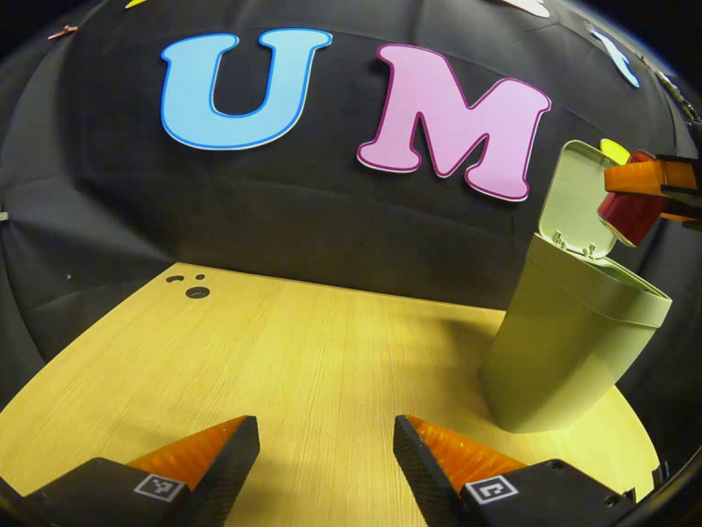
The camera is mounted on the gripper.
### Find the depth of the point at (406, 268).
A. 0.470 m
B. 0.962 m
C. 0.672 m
C

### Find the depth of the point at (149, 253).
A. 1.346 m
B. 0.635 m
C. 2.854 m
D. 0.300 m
B

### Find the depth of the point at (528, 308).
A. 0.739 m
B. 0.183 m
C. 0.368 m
C

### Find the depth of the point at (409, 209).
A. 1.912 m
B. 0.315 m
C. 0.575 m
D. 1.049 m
C

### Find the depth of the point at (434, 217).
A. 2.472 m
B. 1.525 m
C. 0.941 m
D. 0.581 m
D

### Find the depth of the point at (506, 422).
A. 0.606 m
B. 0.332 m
B

